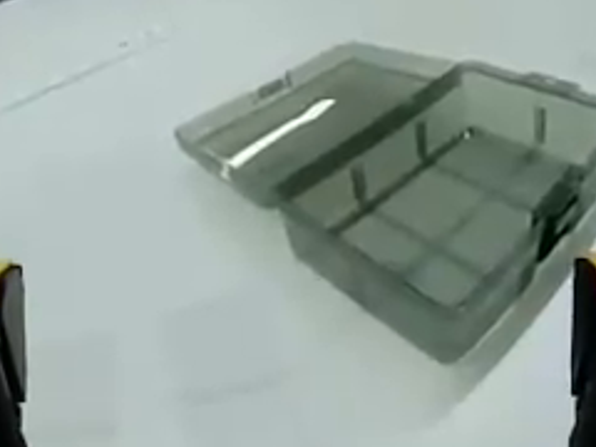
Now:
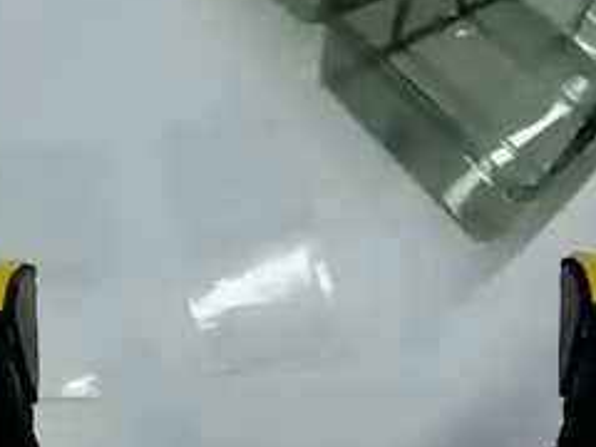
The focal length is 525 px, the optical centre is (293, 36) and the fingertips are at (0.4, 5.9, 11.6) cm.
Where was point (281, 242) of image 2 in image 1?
[269, 393]
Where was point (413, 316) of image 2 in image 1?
[392, 439]
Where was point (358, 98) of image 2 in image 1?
[326, 265]
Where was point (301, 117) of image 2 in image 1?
[278, 291]
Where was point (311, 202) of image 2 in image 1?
[292, 359]
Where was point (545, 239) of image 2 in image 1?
[520, 349]
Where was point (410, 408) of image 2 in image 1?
out of view
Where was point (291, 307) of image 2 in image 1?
[282, 445]
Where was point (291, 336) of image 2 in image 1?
out of view
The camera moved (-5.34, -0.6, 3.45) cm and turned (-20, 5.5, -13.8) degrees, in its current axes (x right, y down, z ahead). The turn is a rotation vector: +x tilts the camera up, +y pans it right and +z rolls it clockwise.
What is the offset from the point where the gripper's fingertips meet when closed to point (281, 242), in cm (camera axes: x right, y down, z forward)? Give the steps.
In image 1: (269, 393)
Lens distortion: too large to triangulate
Estimated depth ≈ 18.5 cm
Right of the camera ≈ -0.4 cm
Down from the camera ≈ 7.7 cm
Offset = (right, down, depth) - fingertips = (-0.4, 7.7, 18.5) - (0.4, 5.9, 11.6) = (-0.8, 1.8, 6.9) cm
Would closing now pinch that exact spot? no
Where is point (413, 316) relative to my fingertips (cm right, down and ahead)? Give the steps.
In image 1: (392, 439)
Lens distortion: too large to triangulate
Estimated depth ≈ 16.5 cm
Right of the camera ≈ 4.3 cm
Down from the camera ≈ 10.0 cm
Offset = (right, down, depth) - fingertips = (4.3, 10.0, 16.5) - (0.4, 5.9, 11.6) = (3.9, 4.1, 4.9) cm
Would closing now pinch that exact spot? no
